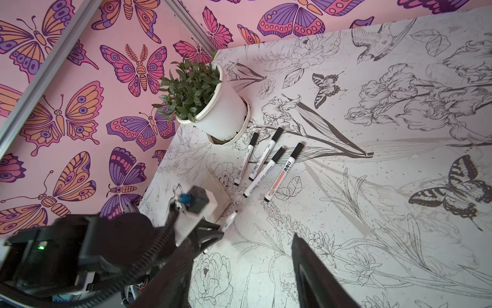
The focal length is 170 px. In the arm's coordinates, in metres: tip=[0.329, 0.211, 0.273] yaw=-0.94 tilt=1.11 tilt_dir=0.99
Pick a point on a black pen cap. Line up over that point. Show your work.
Black pen cap: pixel (279, 132)
Where the gripper would land: (332, 253)
Gap right in the picture ≈ -0.054 m
Gap up in the picture ≈ 0.238 m
Picture right, in the arm's axes = (cos(yaw), sin(yaw)) = (cos(-0.94), sin(-0.94)) = (0.590, -0.808)
Picture up, in the arm's axes = (-sin(yaw), cos(yaw)) = (0.808, 0.590)
Move = gap right * picture right + gap up * picture up = -0.054 * (0.590, -0.808) + 0.238 * (0.808, 0.590) = (0.160, 0.184) m
New position = tip + move = (0.329, 0.211) + (0.160, 0.184) = (0.489, 0.395) m
Distance to move = sqrt(0.160^2 + 0.184^2) = 0.244 m
Lined up to begin with (within 0.02 m)? 0.244 >= 0.02, so no
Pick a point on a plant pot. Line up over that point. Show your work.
Plant pot: pixel (219, 120)
Where the gripper would land: (332, 253)
Gap right in the picture ≈ -0.174 m
Gap up in the picture ≈ 0.274 m
Picture right, in the arm's axes = (cos(yaw), sin(yaw)) = (cos(-0.94), sin(-0.94)) = (0.590, -0.808)
Picture up, in the arm's axes = (-sin(yaw), cos(yaw)) = (0.808, 0.590)
Move = gap right * picture right + gap up * picture up = -0.174 * (0.590, -0.808) + 0.274 * (0.808, 0.590) = (0.119, 0.302) m
New position = tip + move = (0.329, 0.211) + (0.119, 0.302) = (0.448, 0.513) m
Distance to move = sqrt(0.119^2 + 0.302^2) = 0.325 m
Lined up to begin with (within 0.02 m)? 0.325 >= 0.02, so no
